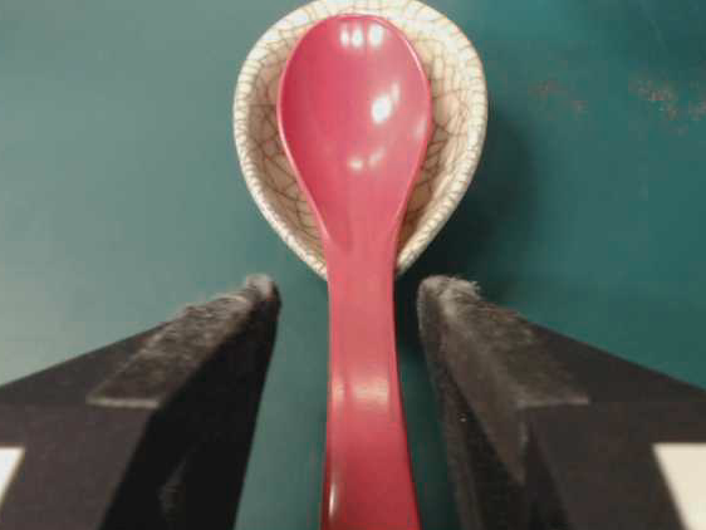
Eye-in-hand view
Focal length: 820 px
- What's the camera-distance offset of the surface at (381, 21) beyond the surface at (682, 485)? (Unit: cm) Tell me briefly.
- Roughly 13.2 centimeters.
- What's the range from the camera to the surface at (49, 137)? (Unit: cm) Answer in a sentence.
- It's about 23.6 centimeters away.
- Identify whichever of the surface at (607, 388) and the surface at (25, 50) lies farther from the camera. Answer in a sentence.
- It's the surface at (25, 50).
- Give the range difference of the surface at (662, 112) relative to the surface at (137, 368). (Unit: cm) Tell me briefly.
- Approximately 12.7 centimeters.
